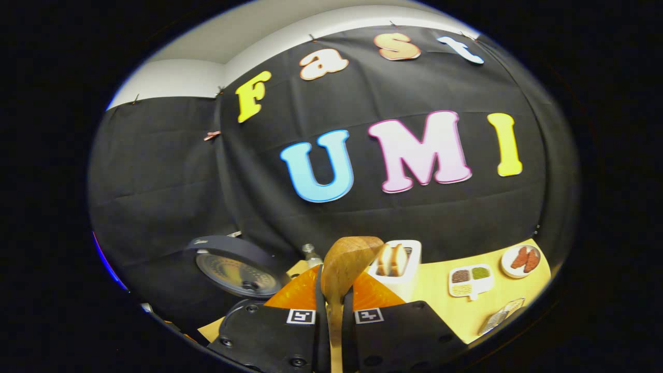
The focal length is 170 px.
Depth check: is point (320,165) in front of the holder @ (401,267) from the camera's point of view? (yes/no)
No
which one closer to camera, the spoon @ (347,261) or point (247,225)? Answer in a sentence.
Comparing the spoon @ (347,261) with point (247,225), the nearer to the camera is the spoon @ (347,261).
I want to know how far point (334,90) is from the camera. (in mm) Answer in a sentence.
The estimated depth of point (334,90) from the camera is 585mm.
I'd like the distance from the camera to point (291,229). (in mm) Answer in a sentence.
In camera coordinates, point (291,229) has a depth of 740mm.
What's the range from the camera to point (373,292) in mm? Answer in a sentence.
Relative to the camera, point (373,292) sits at a depth of 85mm.
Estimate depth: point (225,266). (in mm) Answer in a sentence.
The camera is separated from point (225,266) by 282mm.
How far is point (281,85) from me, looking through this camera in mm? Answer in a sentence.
The range from the camera to point (281,85) is 648mm.
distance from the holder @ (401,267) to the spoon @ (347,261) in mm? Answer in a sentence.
Taking depth into account, the holder @ (401,267) and the spoon @ (347,261) are 366mm apart.
